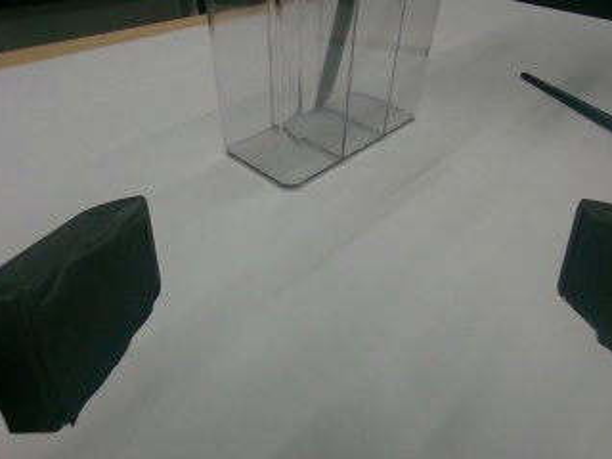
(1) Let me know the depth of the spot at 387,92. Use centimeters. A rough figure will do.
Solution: 25 cm
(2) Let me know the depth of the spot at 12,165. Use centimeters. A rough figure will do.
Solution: 24 cm
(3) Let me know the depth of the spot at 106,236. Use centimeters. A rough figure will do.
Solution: 7 cm
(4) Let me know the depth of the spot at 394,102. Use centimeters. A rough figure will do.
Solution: 26 cm
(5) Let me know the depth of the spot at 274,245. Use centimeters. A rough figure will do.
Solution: 20 cm
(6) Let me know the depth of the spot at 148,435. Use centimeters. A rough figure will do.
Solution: 13 cm
